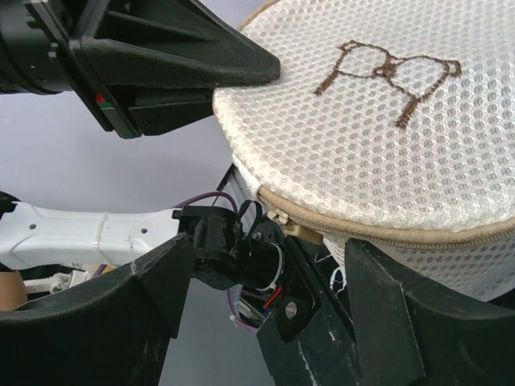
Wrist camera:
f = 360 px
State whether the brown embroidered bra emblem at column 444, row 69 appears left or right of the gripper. Right
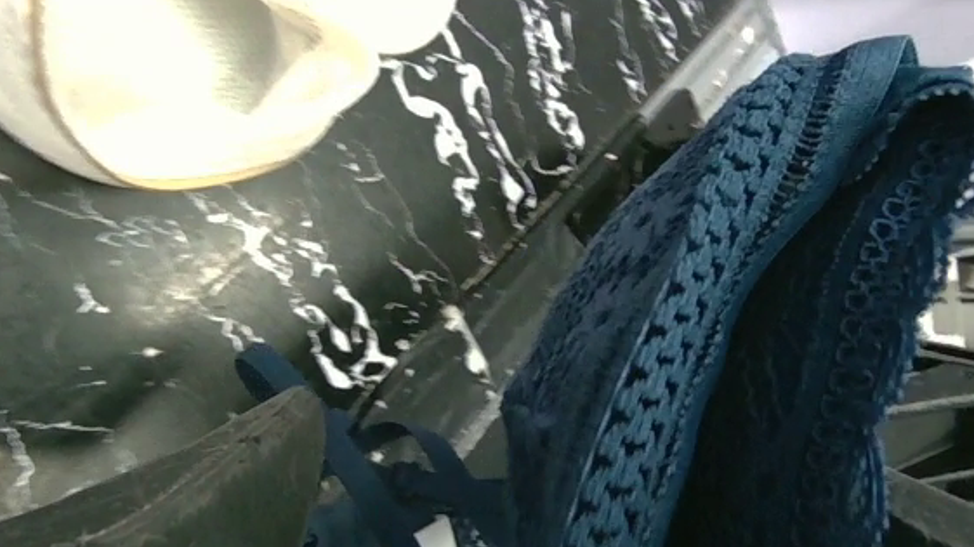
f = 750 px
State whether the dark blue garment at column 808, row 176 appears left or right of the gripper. Right
